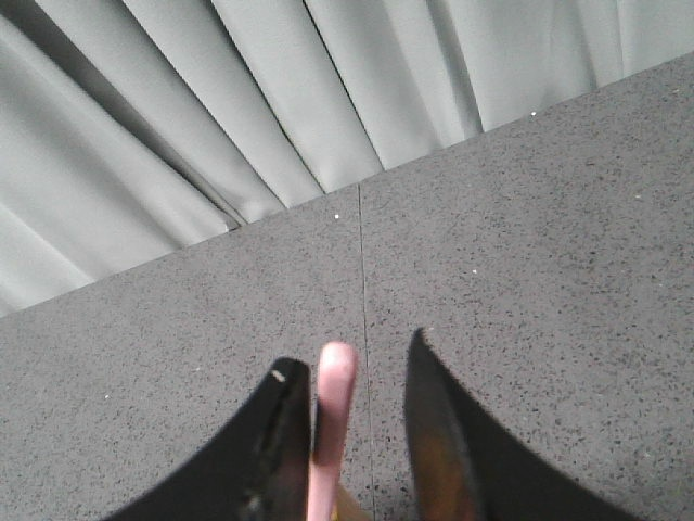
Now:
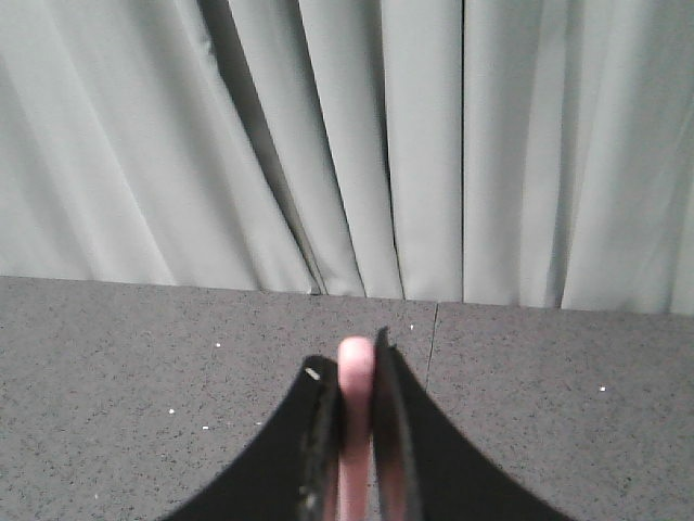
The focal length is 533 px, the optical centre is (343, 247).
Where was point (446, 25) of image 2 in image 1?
out of view
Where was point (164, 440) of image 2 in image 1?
[103, 426]
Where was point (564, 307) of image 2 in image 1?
[487, 129]
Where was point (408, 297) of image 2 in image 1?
[327, 190]
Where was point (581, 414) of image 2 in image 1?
[527, 215]
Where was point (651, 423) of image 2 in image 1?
[602, 192]
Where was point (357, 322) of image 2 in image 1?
[281, 235]
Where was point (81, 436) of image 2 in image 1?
[20, 459]
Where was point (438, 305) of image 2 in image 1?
[360, 184]
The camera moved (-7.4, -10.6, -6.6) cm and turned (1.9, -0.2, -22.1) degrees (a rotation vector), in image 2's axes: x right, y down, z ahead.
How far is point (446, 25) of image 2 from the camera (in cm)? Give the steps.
Match in image 1: out of view, so can't triangulate
Depth by eye ≈ 47.0 cm
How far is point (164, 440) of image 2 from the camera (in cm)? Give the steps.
Match in image 1: (103, 426)
Lens distortion: small
Without the rotation = (103, 426) rotated by (-1.9, 0.2, 22.1) degrees = (50, 341)
Parallax in x = 50 - 164 = -114 px
Pixels from centre = 50 - 343 = -293 px
Depth = (focal length × move right - pixels from centre × move ahead) / parallax = (533 × (-7.4) - (-293) × (-6.6)) / (-114) = (-3944.2 - 1933.8) / (-114) = -5878 / (-114) = 51.6 cm
